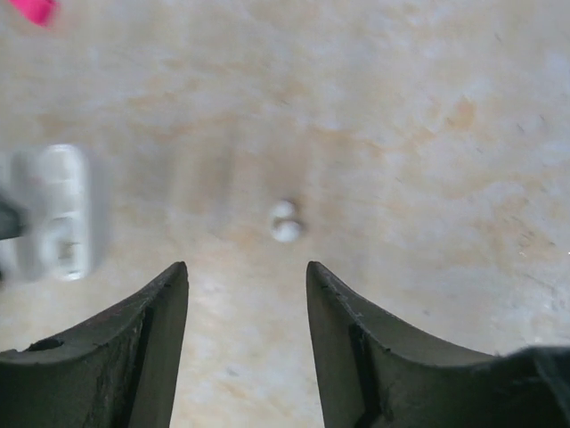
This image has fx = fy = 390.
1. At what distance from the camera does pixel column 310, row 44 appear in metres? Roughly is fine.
Approximately 0.27 m.
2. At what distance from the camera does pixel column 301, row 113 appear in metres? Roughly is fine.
Approximately 0.27 m.
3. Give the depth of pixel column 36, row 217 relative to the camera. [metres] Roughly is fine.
Approximately 0.17 m.
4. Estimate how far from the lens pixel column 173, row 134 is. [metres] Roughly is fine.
Approximately 0.31 m.
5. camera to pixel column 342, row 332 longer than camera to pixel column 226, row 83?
No.
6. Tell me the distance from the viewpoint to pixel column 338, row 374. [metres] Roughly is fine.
Approximately 0.09 m.
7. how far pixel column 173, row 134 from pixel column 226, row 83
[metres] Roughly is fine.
Approximately 0.06 m.
